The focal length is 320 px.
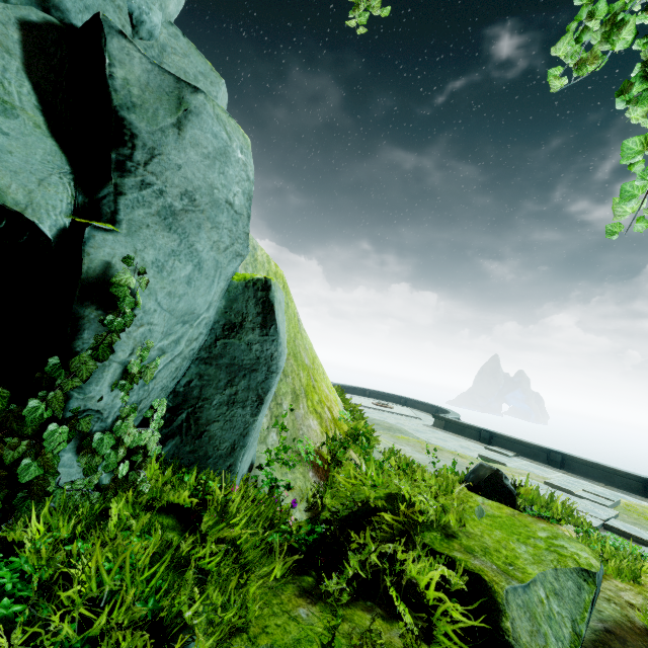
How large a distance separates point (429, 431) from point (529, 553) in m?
18.1

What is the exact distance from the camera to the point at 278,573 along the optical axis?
294 centimetres

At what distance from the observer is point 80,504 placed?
263cm

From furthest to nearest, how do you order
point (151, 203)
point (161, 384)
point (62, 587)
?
point (161, 384), point (151, 203), point (62, 587)

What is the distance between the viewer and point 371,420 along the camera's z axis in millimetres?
16984

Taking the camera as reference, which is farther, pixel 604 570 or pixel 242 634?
pixel 604 570

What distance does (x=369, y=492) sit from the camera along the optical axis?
12.1 feet

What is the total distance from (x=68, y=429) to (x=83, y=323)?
33.5 inches

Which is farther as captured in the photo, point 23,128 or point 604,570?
point 604,570

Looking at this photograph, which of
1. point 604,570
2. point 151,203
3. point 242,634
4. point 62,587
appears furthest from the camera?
point 604,570

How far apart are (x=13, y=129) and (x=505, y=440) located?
22802 millimetres

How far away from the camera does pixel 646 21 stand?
231 centimetres

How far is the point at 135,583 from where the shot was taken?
7.10ft

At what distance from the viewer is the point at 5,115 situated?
7.82 feet

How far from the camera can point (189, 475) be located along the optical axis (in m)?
3.41

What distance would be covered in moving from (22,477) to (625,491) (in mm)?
21200

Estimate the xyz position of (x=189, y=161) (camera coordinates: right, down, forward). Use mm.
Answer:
(-1371, -1660, 3311)

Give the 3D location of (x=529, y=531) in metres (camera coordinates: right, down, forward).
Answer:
(2.41, 2.43, 3.81)

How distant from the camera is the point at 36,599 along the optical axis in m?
1.95

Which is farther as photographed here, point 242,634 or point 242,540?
point 242,540

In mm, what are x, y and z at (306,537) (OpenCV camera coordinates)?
(-209, 2516, 3824)

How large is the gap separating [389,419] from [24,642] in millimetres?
21580

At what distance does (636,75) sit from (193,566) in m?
4.73
